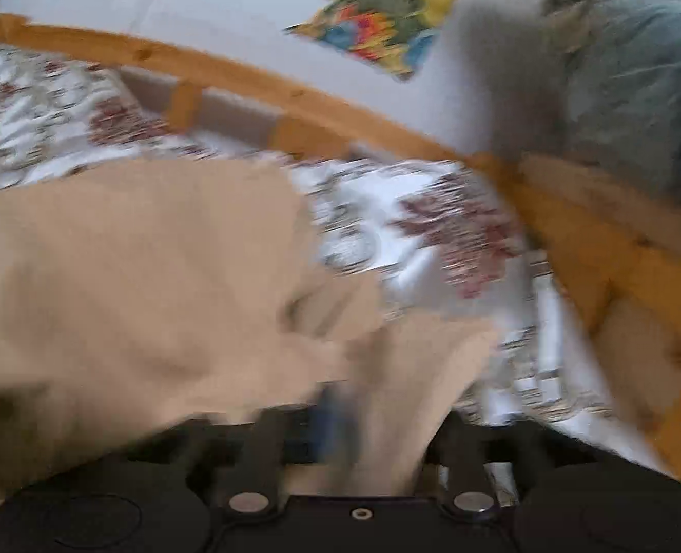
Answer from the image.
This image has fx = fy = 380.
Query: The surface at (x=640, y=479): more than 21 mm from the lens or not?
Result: yes
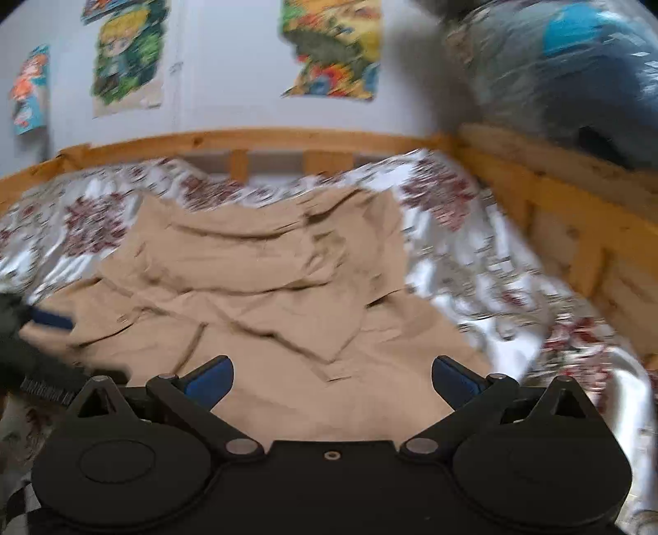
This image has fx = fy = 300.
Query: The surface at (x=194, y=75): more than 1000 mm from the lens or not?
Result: no
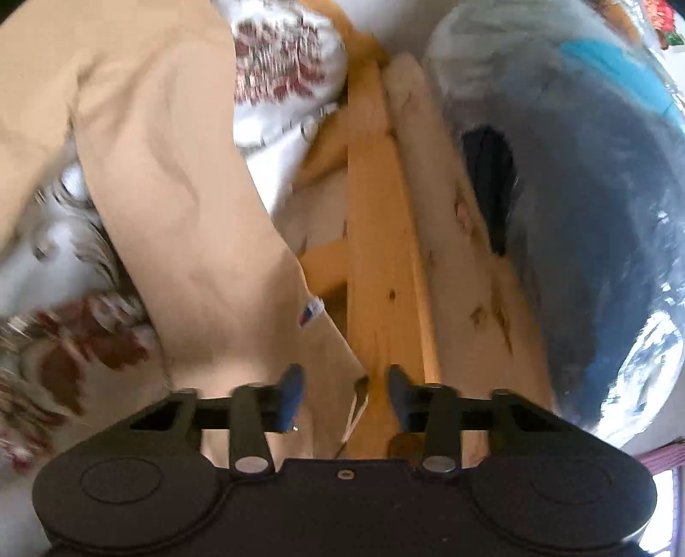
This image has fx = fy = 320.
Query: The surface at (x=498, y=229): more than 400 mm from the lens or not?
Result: no
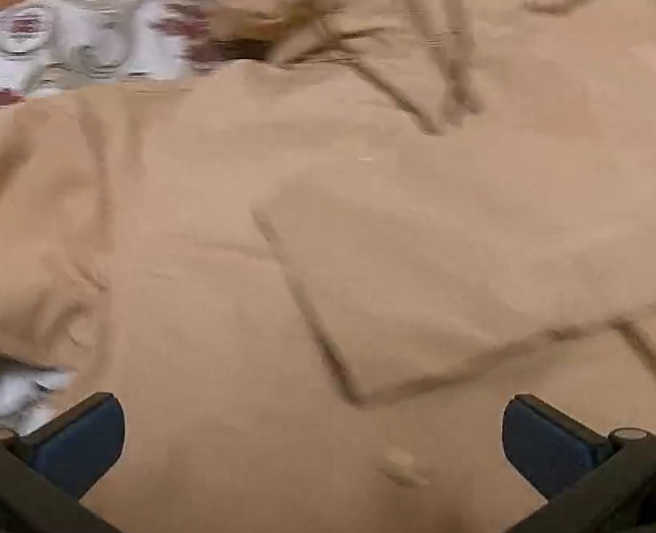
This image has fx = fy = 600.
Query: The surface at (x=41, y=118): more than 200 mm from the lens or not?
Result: yes
